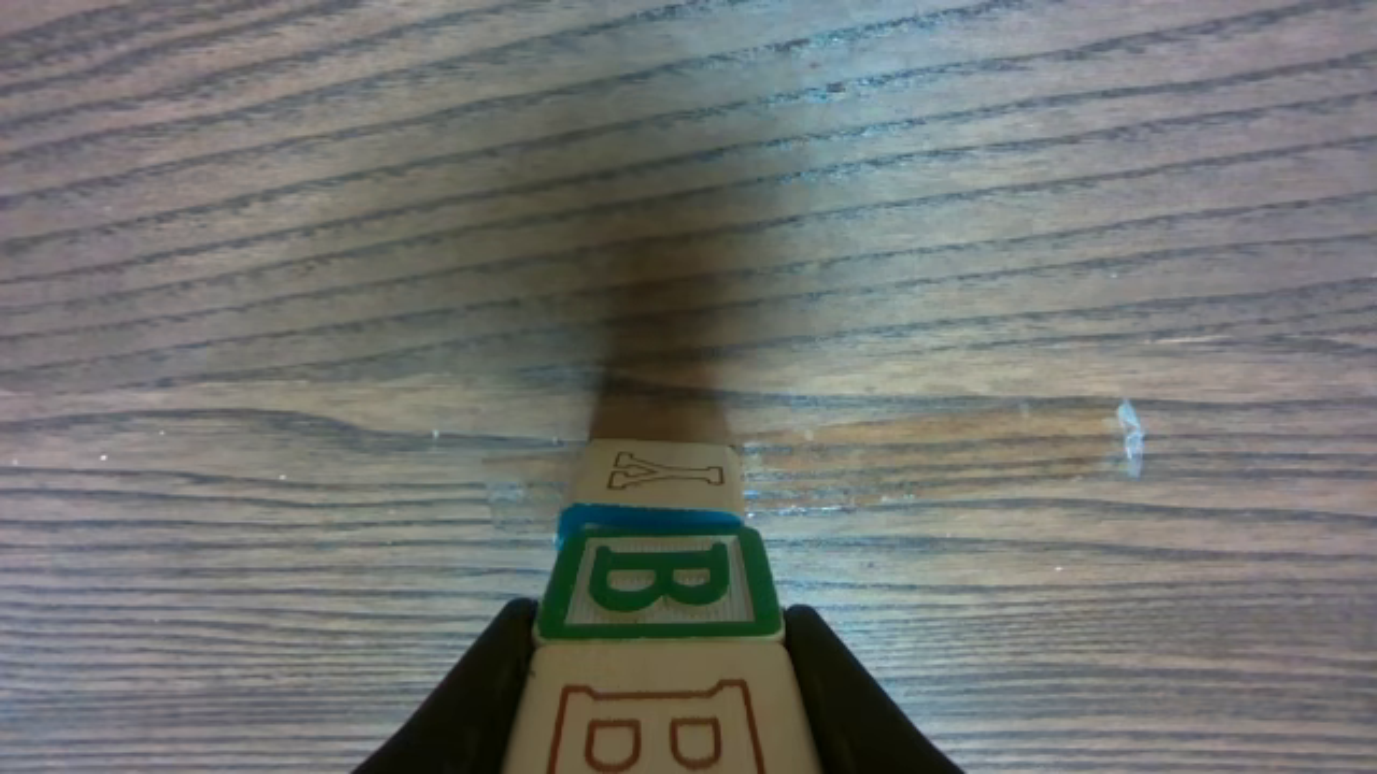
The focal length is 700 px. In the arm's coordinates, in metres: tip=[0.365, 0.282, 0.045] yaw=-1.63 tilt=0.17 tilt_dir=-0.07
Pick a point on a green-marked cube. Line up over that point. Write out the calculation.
Green-marked cube: at (676, 583)
Spot straight below the gripper: (682, 492)
Error right in the image ≈ -0.001 m
Error up in the image ≈ 0.009 m (as if seen from straight overhead; perspective puts the point's pixel below the landing spot)
Image right, in the arm's axes = (cos(yaw), sin(yaw)) = (cos(-1.63), sin(-1.63)) = (-0.059, -0.998)
Image up, in the arm's axes = (-sin(yaw), cos(yaw)) = (0.998, -0.059)
Move = error right × image right + error up × image up = -0.001 × (-0.059, -0.998) + 0.009 × (0.998, -0.059) = (0.009, 0.000) m
Target = tip + move = (0.365, 0.282) + (0.009, 0.000) = (0.374, 0.282) m
Distance to move = √(0.009² + 0.000²) = 0.009 m
Lined up to begin with (within 0.02 m)? 0.009 < 0.02, so yes
